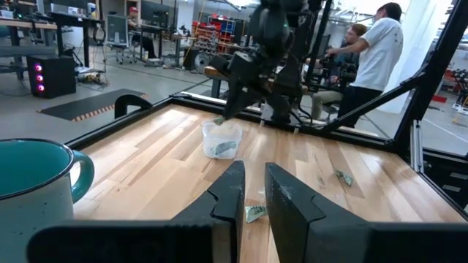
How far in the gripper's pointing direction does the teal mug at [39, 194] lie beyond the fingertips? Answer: 8.2 centimetres
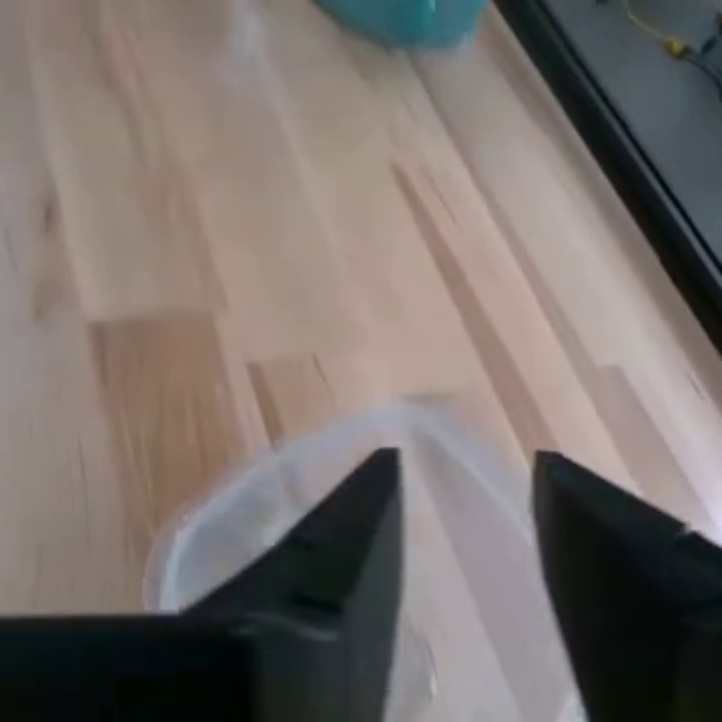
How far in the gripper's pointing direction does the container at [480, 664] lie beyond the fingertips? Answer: 5.2 centimetres
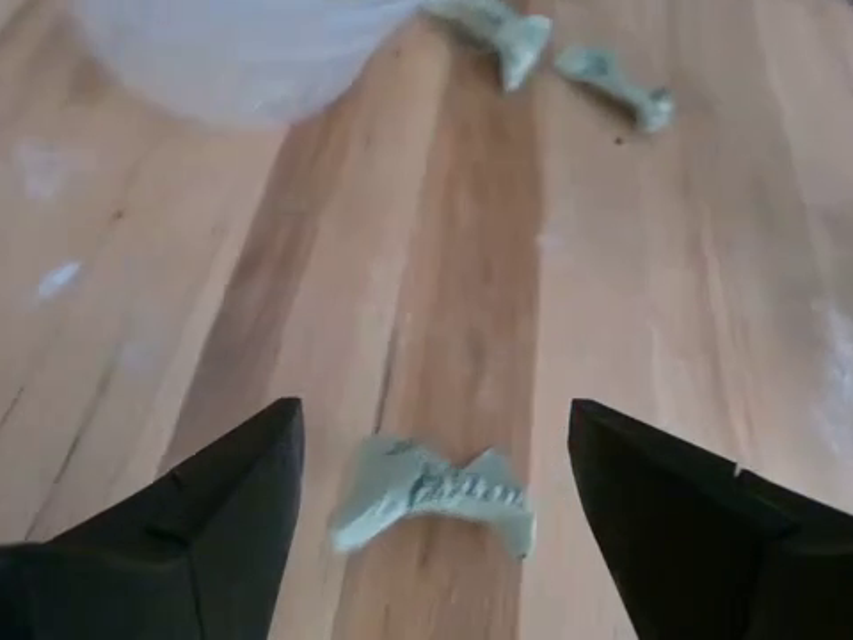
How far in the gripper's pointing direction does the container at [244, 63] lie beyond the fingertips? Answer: 6.7 centimetres
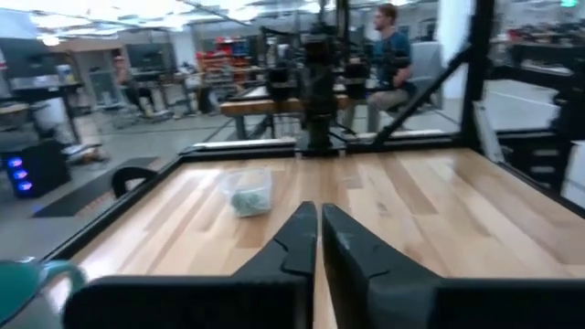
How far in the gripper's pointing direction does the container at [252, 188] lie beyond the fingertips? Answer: 38.3 centimetres
